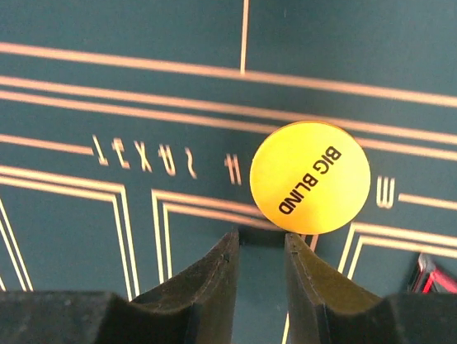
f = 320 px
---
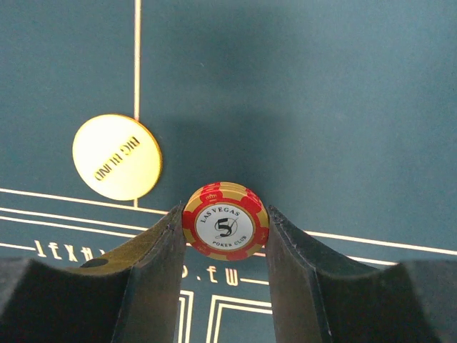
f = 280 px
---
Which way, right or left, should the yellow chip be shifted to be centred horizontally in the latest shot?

right

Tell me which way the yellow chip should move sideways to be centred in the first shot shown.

left

